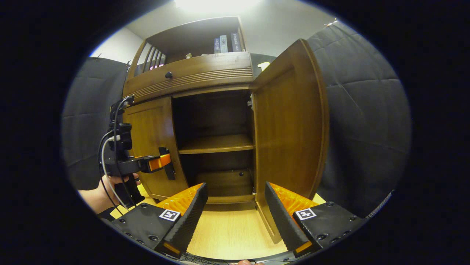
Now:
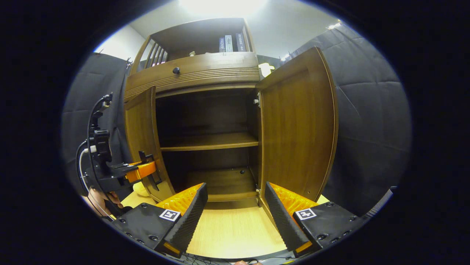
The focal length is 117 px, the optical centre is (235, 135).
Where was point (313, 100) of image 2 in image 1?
[301, 100]
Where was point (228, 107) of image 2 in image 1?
[227, 108]
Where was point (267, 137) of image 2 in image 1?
[261, 139]
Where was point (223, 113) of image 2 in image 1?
[221, 114]
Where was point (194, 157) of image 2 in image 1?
[194, 159]
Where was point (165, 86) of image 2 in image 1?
[160, 90]
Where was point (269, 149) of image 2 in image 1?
[263, 151]
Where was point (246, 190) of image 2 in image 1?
[243, 192]
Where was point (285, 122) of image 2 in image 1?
[276, 125]
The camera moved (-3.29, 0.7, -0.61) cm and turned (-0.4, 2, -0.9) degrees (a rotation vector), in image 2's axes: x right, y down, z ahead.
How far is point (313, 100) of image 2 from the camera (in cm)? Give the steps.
Same point in image 1: (301, 100)
Lens distortion: too large to triangulate
Estimated depth ≈ 13.7 cm
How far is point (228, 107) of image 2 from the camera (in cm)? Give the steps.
Same point in image 1: (227, 108)
Lens distortion: small
Corrected for the turn = (227, 108) rotated by (0.4, -2, 0.9) degrees = (223, 107)
Shift in x = 223 - 228 = -5 px, too small to triangulate
Estimated depth ≈ 73.2 cm
